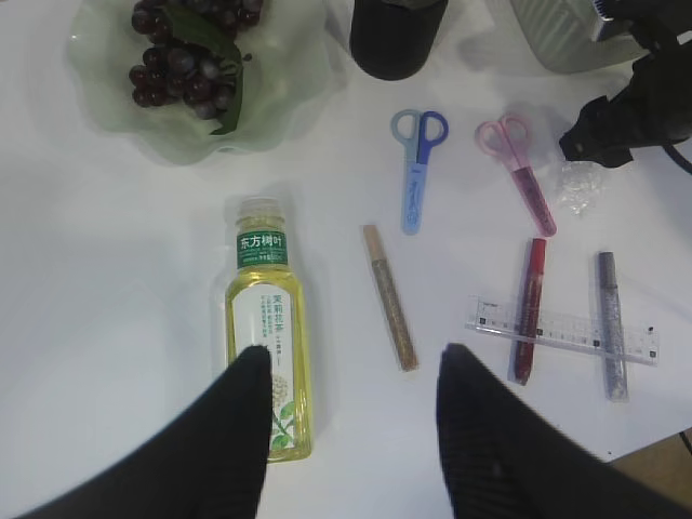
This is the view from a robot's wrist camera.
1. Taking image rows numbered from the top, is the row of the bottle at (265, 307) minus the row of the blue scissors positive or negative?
positive
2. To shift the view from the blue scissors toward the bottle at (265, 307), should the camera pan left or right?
left
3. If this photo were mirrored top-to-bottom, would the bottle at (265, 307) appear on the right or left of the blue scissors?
left
